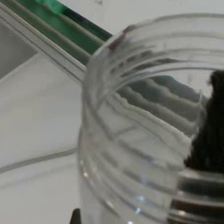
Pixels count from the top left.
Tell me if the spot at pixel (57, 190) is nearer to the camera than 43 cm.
no
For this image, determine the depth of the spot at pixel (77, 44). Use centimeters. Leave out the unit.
82.1
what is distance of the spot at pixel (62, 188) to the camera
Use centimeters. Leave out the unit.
74.3
